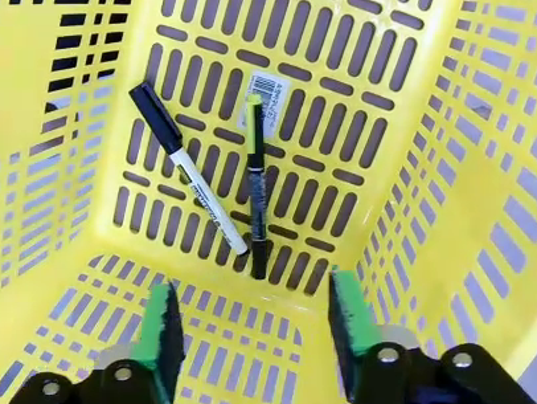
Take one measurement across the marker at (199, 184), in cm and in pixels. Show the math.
Physical size ≈ 13.6 cm
Opposite edges: (138, 87), (243, 254)
Size in pixels = √((243 − 138)² + (254 − 87)²) = 197 px
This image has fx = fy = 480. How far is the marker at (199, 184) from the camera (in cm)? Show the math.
Depth = focal length × physical size ÷ size in pixels = 480 × 13.6 ÷ 197 = 33.1 cm
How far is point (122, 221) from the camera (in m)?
0.355
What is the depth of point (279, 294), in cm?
34.6
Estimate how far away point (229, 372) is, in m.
0.280
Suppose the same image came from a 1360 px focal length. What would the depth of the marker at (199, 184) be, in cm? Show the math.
Depth = focal length × physical size ÷ size in pixels = 1360 × 13.6 ÷ 197 = 93.9 cm
